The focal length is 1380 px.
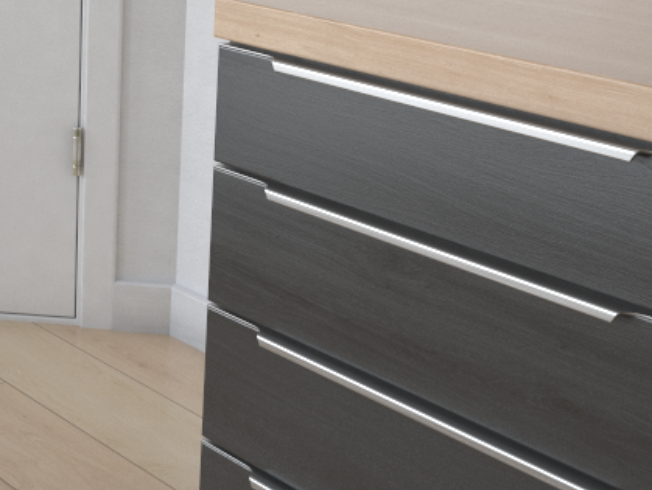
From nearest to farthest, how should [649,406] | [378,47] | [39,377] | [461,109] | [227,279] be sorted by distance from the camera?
[649,406] < [461,109] < [378,47] < [227,279] < [39,377]

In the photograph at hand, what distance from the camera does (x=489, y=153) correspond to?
1.14 metres

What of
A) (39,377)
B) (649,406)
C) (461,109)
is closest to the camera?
(649,406)

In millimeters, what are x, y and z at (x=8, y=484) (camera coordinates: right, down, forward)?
(-445, 335, 1957)

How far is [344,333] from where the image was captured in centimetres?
131

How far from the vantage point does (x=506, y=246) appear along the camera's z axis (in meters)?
1.15

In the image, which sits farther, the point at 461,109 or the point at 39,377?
the point at 39,377

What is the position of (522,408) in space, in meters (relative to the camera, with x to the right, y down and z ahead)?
(0.16, 0.14, 1.16)

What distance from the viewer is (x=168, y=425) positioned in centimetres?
218

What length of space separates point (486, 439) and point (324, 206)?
268mm

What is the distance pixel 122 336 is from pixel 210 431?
3.47ft

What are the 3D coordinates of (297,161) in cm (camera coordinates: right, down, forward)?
(-3, -8, 132)

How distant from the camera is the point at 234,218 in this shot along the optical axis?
1.41m

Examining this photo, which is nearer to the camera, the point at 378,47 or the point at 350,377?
the point at 378,47

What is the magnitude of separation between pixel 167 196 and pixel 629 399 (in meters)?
1.52

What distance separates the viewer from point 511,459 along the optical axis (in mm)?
1161

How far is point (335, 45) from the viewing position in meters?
1.26

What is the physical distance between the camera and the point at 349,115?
4.13 feet

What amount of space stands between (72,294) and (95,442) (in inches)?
19.9

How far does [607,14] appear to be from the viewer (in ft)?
4.69

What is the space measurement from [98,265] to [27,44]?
0.42 m

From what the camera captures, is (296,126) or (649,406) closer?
(649,406)

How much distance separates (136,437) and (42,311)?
0.52 metres
